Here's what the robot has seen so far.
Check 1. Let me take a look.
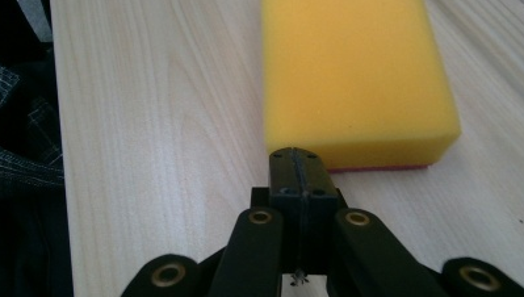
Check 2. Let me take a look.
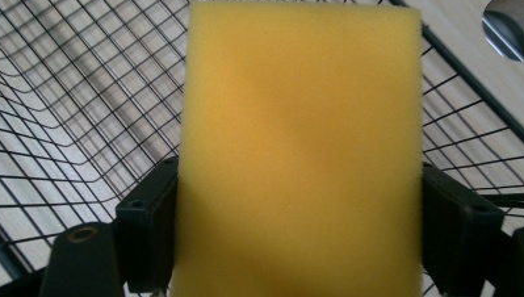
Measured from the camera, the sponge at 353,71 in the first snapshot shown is 11 cm away.
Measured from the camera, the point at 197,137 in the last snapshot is 7 cm away.
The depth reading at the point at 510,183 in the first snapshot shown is 12 cm.
